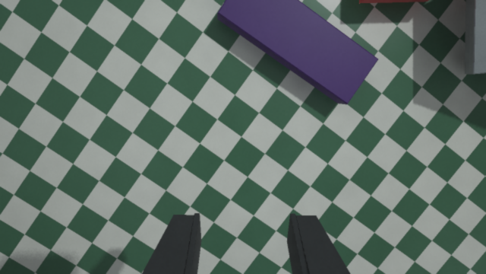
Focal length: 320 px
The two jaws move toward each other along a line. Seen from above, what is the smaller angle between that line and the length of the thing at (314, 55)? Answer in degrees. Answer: Roughly 33°
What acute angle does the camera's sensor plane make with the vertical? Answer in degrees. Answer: Roughly 81°
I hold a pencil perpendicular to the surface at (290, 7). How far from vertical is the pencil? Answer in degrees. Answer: Roughly 0°
